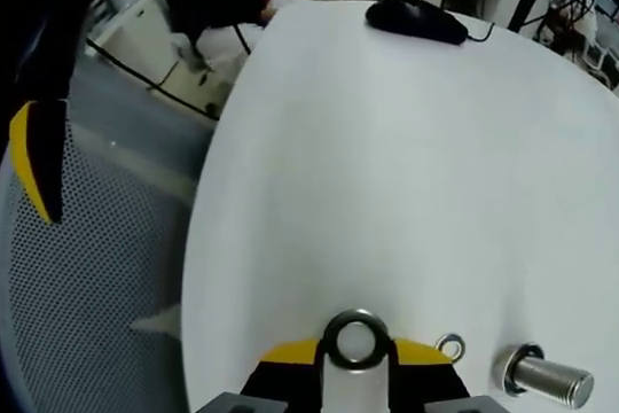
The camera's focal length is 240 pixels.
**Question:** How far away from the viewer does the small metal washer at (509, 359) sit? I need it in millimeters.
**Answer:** about 105 mm

